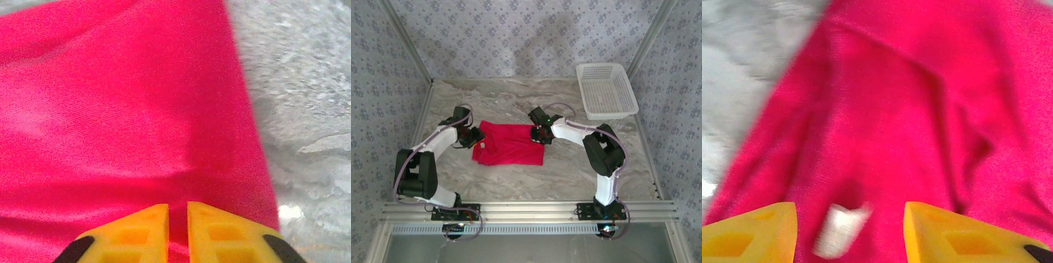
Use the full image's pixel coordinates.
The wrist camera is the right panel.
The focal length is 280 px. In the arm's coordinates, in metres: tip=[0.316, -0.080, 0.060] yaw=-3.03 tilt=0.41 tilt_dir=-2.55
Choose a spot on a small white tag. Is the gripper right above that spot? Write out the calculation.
Small white tag: pixel (842, 230)
Going straight down, the gripper lands at: (823, 175)
Gap right in the picture ≈ 0.008 m
Gap up in the picture ≈ -0.030 m
Picture right, in the arm's axes = (cos(yaw), sin(yaw)) = (cos(-3.03), sin(-3.03)) = (-0.994, -0.111)
Picture up, in the arm's axes = (-sin(yaw), cos(yaw)) = (0.111, -0.994)
Move = gap right · picture right + gap up · picture up = 0.008 · (-0.994, -0.111) + (-0.030) · (0.111, -0.994) = (-0.011, 0.029) m
Target = tip + move = (0.316, -0.080) + (-0.011, 0.029) = (0.305, -0.051) m
Distance to move = √((-0.011)² + 0.029²) = 0.031 m
Lined up (within 0.02 m)? 0.031 ≥ 0.02, so no
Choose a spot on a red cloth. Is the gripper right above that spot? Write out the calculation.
Red cloth: pixel (913, 83)
Going straight down, the gripper lands at: (823, 175)
Gap right in the picture ≈ 0.046 m
Gap up in the picture ≈ 0.037 m
Picture right, in the arm's axes = (cos(yaw), sin(yaw)) = (cos(-3.03), sin(-3.03)) = (-0.994, -0.111)
Picture up, in the arm's axes = (-sin(yaw), cos(yaw)) = (0.111, -0.994)
Move = gap right · picture right + gap up · picture up = 0.046 · (-0.994, -0.111) + 0.037 · (0.111, -0.994) = (-0.042, -0.042) m
Target = tip + move = (0.316, -0.080) + (-0.042, -0.042) = (0.274, -0.122) m
Distance to move = √((-0.042)² + (-0.042)²) = 0.059 m
Lined up (within 0.02 m)? 0.059 ≥ 0.02, so no
